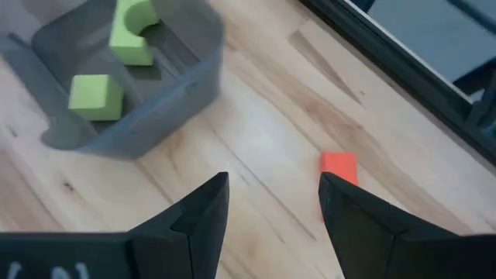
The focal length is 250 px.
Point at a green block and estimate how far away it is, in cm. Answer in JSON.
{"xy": [97, 92], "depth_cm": 20.8}
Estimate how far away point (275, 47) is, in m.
0.26
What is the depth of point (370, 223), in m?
0.07
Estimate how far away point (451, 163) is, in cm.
23.4
